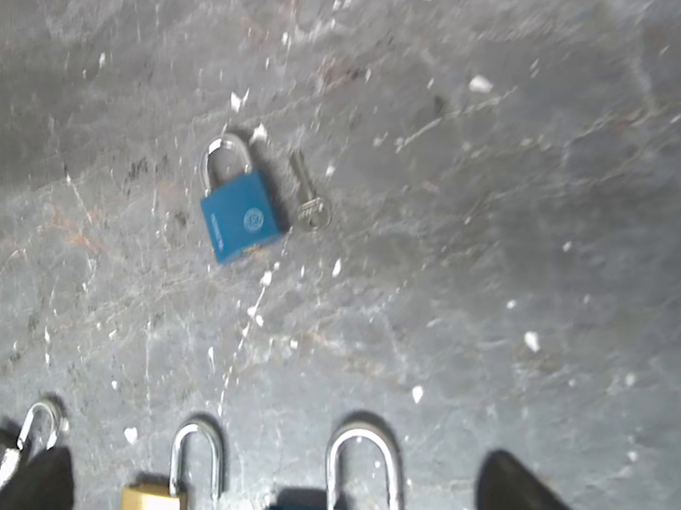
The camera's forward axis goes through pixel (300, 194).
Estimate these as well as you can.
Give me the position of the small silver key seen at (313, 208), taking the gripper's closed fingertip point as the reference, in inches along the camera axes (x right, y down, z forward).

[0.8, -1.9, 5.5]

